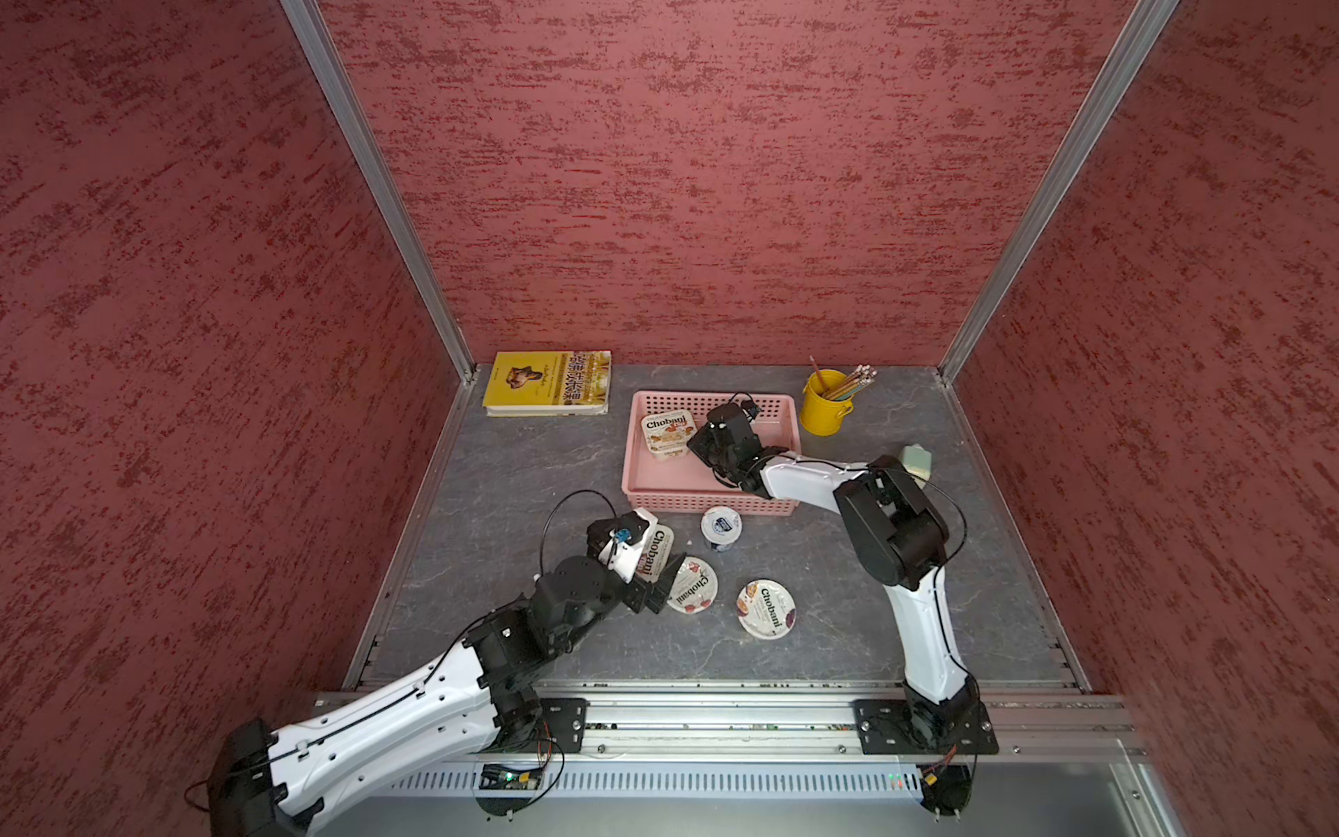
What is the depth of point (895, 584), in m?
0.571
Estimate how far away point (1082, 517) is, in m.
0.859
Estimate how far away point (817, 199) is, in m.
0.936
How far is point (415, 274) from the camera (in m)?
1.033
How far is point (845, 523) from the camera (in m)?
0.594
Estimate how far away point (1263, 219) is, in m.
0.594
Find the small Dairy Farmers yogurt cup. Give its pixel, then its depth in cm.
(721, 525), 90.4 cm
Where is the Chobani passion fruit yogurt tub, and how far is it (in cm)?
(766, 608), 81.6 cm
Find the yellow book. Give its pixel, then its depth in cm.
(518, 383), 115.0 cm
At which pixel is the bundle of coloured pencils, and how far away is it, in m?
(861, 376), 0.992 m
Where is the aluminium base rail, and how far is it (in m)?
(604, 725), 0.767 m
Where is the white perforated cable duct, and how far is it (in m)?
(449, 780), 0.716 m
